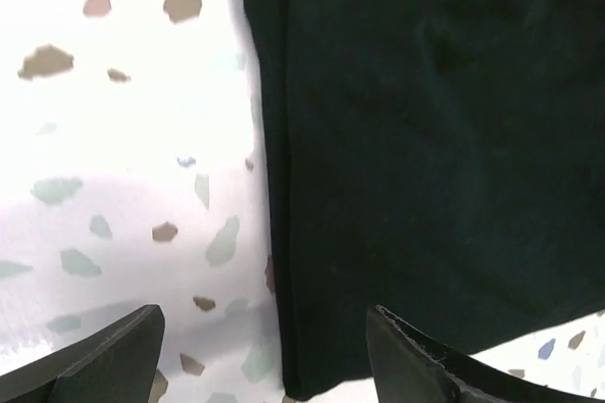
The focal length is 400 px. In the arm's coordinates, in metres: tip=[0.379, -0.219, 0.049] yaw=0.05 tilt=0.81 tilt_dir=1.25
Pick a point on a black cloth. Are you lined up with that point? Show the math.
Black cloth: at (436, 127)
Where the gripper would land if lowered vertically: (238, 295)
Gap right in the image ≈ 0.094 m
Gap up in the image ≈ 0.078 m
Image right, in the arm's axes = (cos(yaw), sin(yaw)) = (cos(0.05), sin(0.05)) = (0.999, 0.050)
Image up, in the arm's axes = (-sin(yaw), cos(yaw)) = (-0.050, 0.999)
Move = gap right * image right + gap up * image up = 0.094 * (0.999, 0.050) + 0.078 * (-0.050, 0.999) = (0.090, 0.083) m
Target = tip + move = (0.379, -0.219) + (0.090, 0.083) = (0.469, -0.136) m
Length of the move = sqrt(0.090^2 + 0.083^2) = 0.122 m
Lined up (within 0.02 m)? 0.122 >= 0.02, so no
